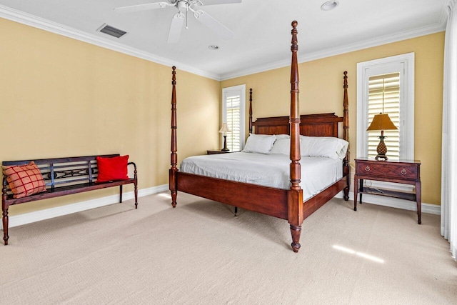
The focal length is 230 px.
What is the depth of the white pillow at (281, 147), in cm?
411.7
